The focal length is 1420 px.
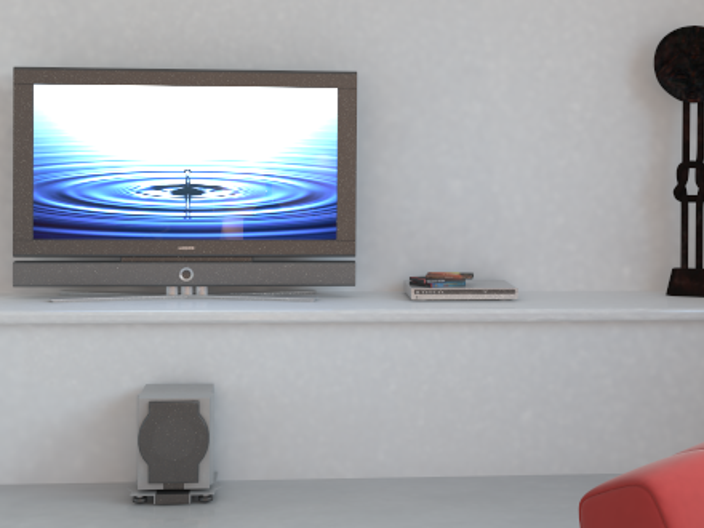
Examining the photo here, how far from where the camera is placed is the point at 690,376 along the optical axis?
5.53 metres

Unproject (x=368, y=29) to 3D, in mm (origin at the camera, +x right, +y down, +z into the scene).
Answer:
(71, -989, 5941)

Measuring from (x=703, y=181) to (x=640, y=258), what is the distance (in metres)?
0.47

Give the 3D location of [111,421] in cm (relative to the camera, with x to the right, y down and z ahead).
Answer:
(-90, 59, 543)

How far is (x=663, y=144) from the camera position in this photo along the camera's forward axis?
19.8 feet

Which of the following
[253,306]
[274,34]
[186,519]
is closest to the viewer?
[186,519]

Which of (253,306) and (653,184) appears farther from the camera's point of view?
(653,184)

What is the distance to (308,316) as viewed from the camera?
212 inches

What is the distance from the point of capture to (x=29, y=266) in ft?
18.8

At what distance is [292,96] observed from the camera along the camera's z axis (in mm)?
5709

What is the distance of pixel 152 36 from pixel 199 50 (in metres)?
0.20

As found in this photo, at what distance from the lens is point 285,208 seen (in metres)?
5.75

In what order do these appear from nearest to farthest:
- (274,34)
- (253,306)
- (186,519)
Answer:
(186,519) < (253,306) < (274,34)

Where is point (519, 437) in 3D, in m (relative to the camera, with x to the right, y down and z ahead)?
(0.65, 0.67, 5.52)

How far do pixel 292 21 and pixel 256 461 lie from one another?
1.82 metres

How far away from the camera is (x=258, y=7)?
5910mm

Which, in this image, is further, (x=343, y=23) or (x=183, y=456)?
(x=343, y=23)

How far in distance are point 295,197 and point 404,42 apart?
83 centimetres

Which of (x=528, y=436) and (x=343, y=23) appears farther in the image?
(x=343, y=23)

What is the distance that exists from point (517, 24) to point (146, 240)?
180cm

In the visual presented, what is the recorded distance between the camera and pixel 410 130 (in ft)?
19.6

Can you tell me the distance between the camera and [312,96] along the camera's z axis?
18.7 ft

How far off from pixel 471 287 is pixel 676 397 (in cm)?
92
